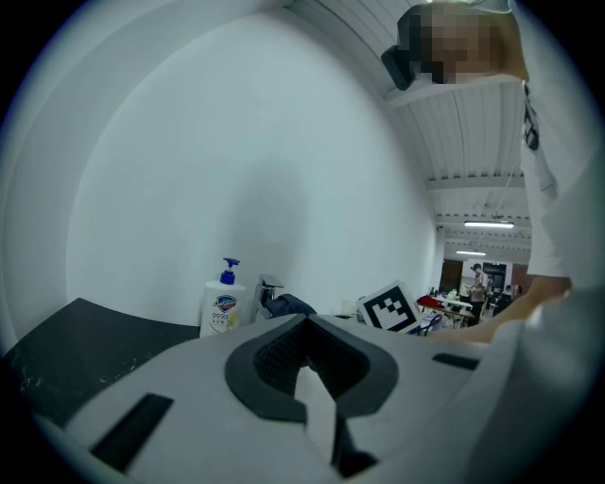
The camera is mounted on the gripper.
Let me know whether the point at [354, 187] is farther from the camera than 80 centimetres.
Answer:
no
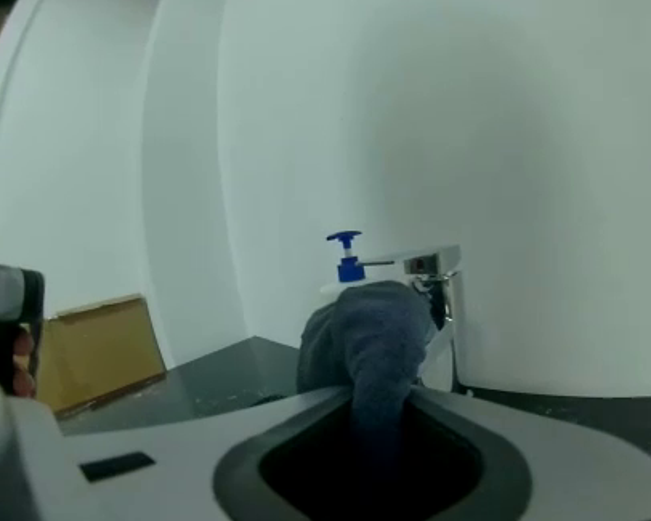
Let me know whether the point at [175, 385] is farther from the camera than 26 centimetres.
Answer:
yes
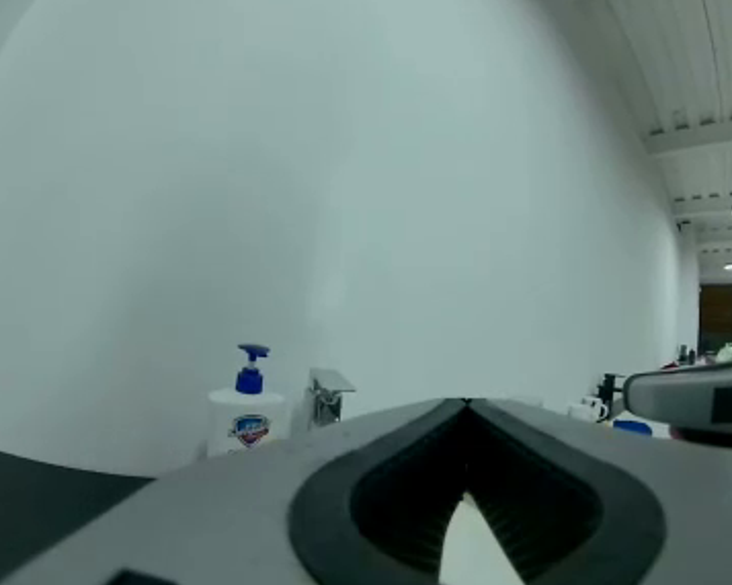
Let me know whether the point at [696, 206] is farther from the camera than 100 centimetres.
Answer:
yes
